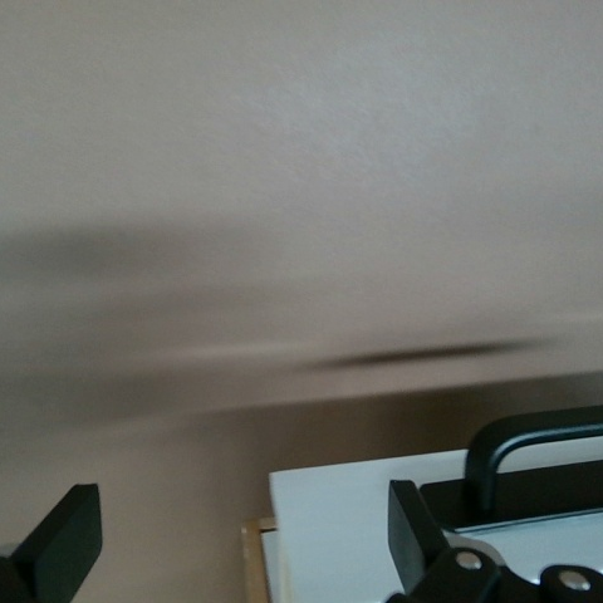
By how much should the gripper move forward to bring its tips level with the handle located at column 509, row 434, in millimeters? 34mm
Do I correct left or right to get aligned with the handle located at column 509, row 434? right
